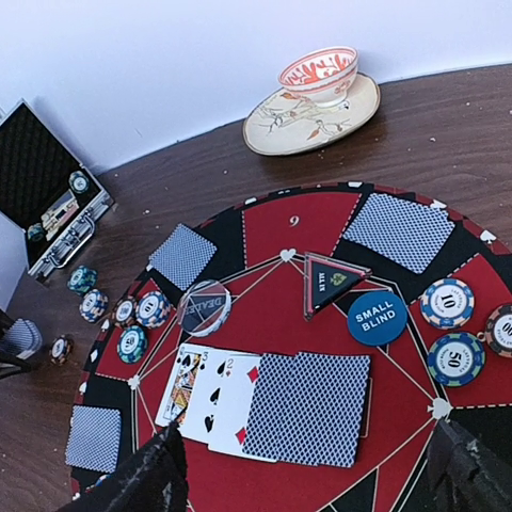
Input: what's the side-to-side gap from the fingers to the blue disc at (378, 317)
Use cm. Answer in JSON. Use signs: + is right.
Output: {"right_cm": 5.7}
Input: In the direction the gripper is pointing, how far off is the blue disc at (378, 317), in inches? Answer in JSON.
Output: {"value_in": 6.9}
